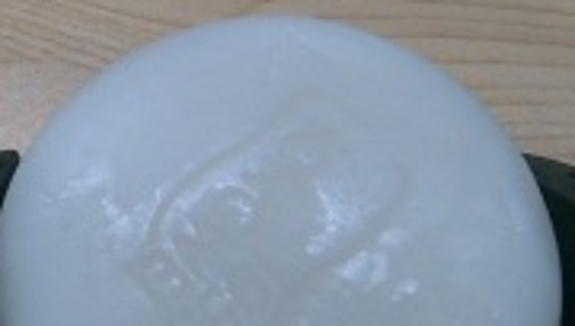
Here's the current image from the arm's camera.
the round white soap bar at pixel (x=273, y=266) depth value = 69 millimeters
distance from camera to pixel (x=145, y=308) = 67 millimeters
point-to-point distance the round white soap bar at pixel (x=273, y=266)–pixel (x=352, y=321) = 9 millimeters
